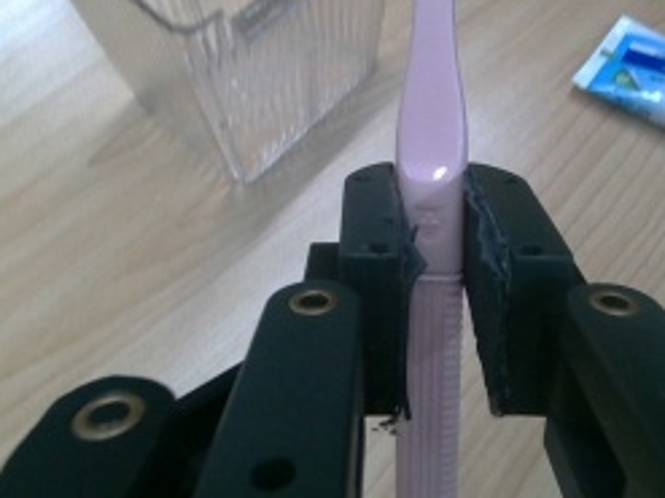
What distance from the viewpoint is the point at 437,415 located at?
0.101 m

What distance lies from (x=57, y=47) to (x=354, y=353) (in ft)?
0.994

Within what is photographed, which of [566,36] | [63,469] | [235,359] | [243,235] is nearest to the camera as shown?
[63,469]

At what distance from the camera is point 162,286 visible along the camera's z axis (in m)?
0.257

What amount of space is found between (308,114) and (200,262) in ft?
0.269

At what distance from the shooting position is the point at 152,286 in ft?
0.845

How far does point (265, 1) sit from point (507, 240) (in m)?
0.275

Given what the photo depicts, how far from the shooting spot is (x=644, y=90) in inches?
10.54

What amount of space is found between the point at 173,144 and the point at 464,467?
19.3 centimetres

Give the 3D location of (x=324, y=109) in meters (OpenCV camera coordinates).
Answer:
(-0.003, -0.067, 0.280)

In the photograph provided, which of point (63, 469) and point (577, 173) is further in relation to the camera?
point (577, 173)

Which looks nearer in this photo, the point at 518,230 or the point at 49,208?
the point at 518,230

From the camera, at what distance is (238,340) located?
9.73 inches

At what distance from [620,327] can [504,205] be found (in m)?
0.027

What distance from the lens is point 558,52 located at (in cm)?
29.8

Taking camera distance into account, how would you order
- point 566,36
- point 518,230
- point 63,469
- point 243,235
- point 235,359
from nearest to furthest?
1. point 63,469
2. point 518,230
3. point 235,359
4. point 243,235
5. point 566,36

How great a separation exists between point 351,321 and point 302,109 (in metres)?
0.203

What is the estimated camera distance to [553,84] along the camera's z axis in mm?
291

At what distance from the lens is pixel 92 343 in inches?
9.82

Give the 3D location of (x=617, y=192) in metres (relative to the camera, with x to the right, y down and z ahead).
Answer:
(0.137, -0.027, 0.266)

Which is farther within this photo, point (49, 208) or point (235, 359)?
point (49, 208)

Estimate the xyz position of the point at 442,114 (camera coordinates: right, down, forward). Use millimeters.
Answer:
(18, -21, 90)

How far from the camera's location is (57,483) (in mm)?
56
